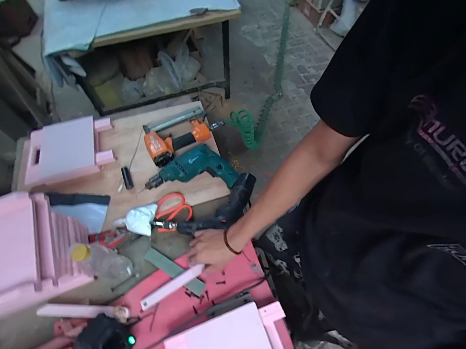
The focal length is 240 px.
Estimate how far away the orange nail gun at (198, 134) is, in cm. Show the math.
Opposite edges: (154, 163), (223, 121)
True size ≈ 26.3 cm
Size in pixels = sqrt((223 - 154)^2 + (163 - 121)^2) = 81 px
Depth = focal length * true size / size in pixels = 240 * 26.3 / 81 = 77.9 cm
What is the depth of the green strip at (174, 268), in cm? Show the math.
Opposite edges: (146, 251), (204, 290)
True size ≈ 17.0 cm
Size in pixels = sqrt((204 - 146)^2 + (290 - 251)^2) = 70 px
Depth = focal length * true size / size in pixels = 240 * 17.0 / 70 = 58.3 cm
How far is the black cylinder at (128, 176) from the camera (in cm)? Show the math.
Opposite edges: (123, 166), (130, 189)
True size ≈ 7.2 cm
Size in pixels = sqrt((130 - 123)^2 + (189 - 166)^2) = 24 px
Depth = focal length * true size / size in pixels = 240 * 7.2 / 24 = 72.0 cm
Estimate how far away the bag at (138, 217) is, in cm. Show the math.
Opposite edges: (114, 221), (153, 220)
True size ≈ 10.4 cm
Size in pixels = sqrt((153 - 114)^2 + (221 - 220)^2) = 39 px
Depth = focal length * true size / size in pixels = 240 * 10.4 / 39 = 64.0 cm
